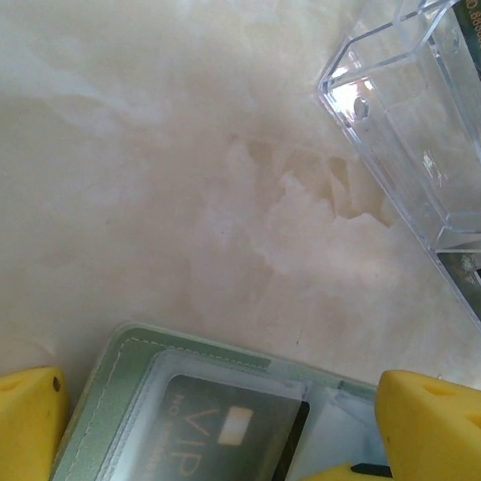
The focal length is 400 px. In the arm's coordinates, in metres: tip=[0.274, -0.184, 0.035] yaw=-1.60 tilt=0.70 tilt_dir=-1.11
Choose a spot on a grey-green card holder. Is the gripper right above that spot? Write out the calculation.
Grey-green card holder: at (99, 401)
Where the gripper would land: (178, 357)
Offset right in the image ≈ -0.022 m
Offset up in the image ≈ -0.007 m
Image right, in the arm's axes = (cos(yaw), sin(yaw)) = (cos(-1.60), sin(-1.60)) = (-0.029, -1.000)
Image up, in the arm's axes = (-sin(yaw), cos(yaw)) = (1.000, -0.029)
Move = offset right * image right + offset up * image up = -0.022 * (-0.029, -1.000) + (-0.007) * (1.000, -0.029) = (-0.006, 0.022) m
New position = tip + move = (0.274, -0.184) + (-0.006, 0.022) = (0.268, -0.162) m
Length of the move = sqrt((-0.006)^2 + 0.022^2) = 0.023 m
Lined up (within 0.02 m)? 0.023 >= 0.02, so no
